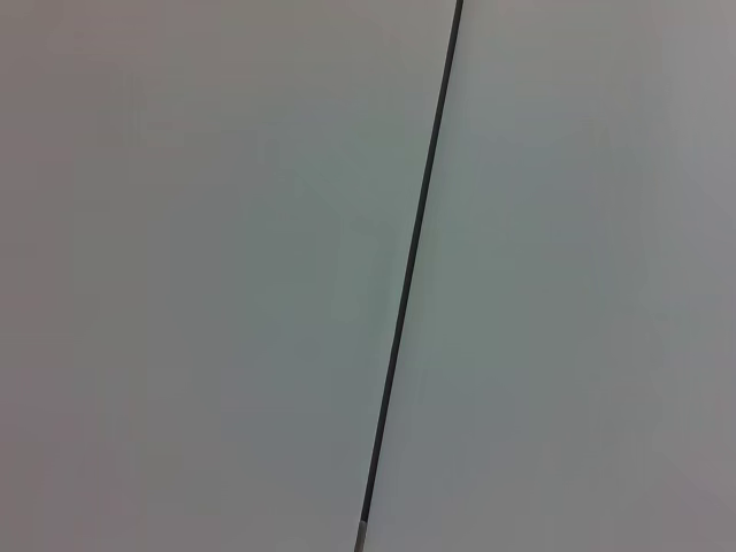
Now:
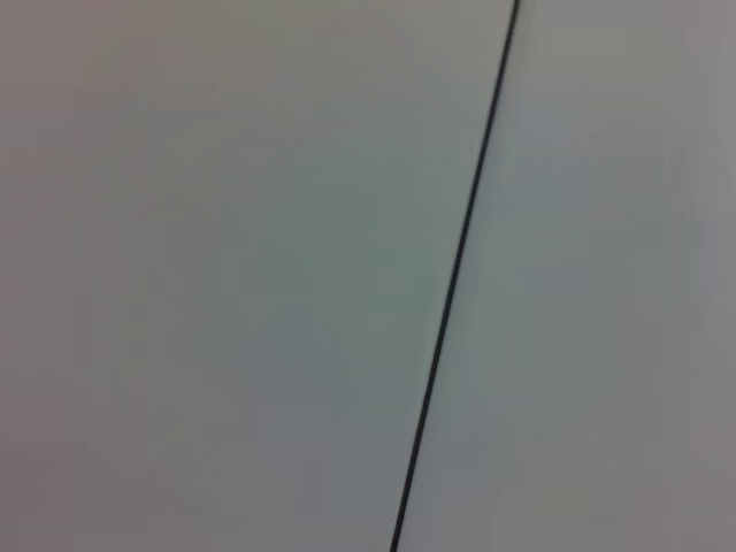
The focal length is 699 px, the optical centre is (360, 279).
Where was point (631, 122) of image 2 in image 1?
[584, 61]
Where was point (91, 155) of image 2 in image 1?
[29, 121]
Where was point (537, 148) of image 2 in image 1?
[491, 93]
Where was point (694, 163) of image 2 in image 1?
[647, 100]
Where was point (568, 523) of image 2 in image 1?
[537, 464]
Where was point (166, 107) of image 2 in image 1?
[105, 67]
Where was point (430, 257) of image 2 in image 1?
[389, 209]
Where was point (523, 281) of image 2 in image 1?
[483, 228]
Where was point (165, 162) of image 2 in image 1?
[107, 125]
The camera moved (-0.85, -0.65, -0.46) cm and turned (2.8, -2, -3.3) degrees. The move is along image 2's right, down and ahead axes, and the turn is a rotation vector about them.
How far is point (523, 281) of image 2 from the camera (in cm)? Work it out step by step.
In image 1: (483, 228)
Lens distortion: small
With the camera's turn undone = (483, 228) rotated by (-2.8, 2, 3.3) degrees = (510, 270)
Disparity in x = 510 - 523 = -13 px
Pixels from centre = 510 - 360 = 150 px
Depth = (focal length * move right - pixels from centre * move ahead) / disparity = (699 * (-0.85) - 150 * (-0.46)) / (-13) = (-594.15 - (-69)) / (-13) = -525.15 / (-13) = 40.4 cm
